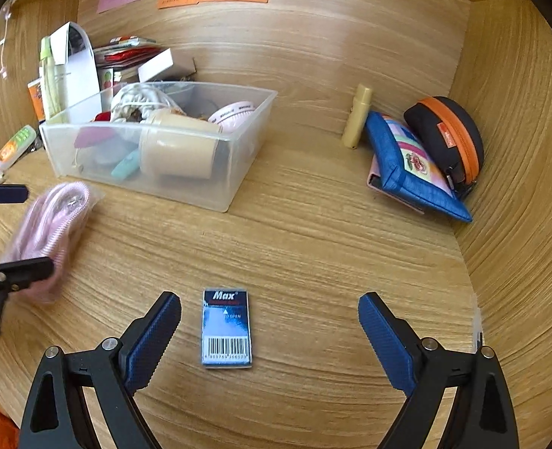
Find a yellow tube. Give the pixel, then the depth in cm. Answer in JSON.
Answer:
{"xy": [357, 118], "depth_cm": 29.5}

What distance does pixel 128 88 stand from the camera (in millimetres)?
187

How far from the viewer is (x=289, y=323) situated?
13.5 cm

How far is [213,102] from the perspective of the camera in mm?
271

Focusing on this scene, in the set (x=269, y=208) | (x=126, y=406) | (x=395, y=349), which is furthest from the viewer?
(x=269, y=208)

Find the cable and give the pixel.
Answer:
(49, 227)

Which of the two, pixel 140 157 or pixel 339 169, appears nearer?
pixel 140 157

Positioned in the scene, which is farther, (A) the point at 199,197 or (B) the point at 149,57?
(B) the point at 149,57

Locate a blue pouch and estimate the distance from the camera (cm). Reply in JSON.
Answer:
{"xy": [408, 169], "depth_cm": 19.9}

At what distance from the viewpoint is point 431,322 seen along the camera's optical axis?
14.4 centimetres

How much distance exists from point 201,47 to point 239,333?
0.42 metres

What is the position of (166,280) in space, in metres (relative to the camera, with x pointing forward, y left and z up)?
(0.142, 0.073, -0.037)

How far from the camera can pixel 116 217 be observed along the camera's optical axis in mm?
172

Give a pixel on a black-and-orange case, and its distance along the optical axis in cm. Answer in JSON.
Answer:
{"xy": [448, 140], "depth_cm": 18.8}

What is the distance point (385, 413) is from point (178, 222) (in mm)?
205

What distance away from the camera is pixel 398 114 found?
0.32 metres

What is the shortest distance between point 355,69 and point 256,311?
1.184 ft

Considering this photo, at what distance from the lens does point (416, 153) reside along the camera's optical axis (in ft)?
0.70

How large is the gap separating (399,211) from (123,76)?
1.442 feet

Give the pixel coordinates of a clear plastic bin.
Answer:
(234, 169)

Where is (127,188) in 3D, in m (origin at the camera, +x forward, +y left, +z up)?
(0.197, 0.148, 0.038)

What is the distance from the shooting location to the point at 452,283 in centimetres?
17.6
